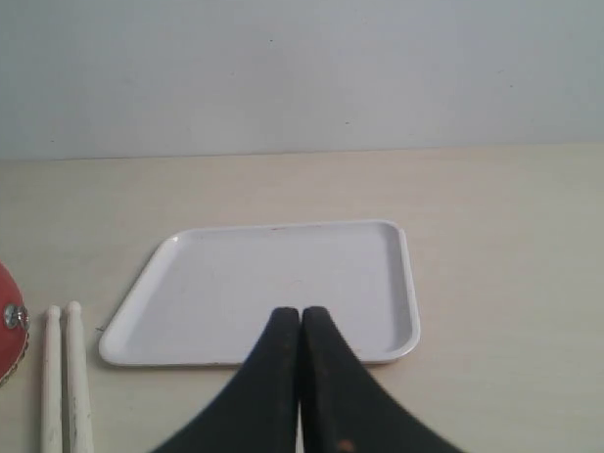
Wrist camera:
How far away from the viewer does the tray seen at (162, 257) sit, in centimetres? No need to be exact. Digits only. 51
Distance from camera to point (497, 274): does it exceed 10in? yes
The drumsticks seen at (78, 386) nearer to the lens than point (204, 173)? yes
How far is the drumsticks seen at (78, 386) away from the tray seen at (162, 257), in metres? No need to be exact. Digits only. 0.16
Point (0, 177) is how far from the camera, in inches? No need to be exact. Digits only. 31
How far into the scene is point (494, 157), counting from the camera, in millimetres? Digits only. 628
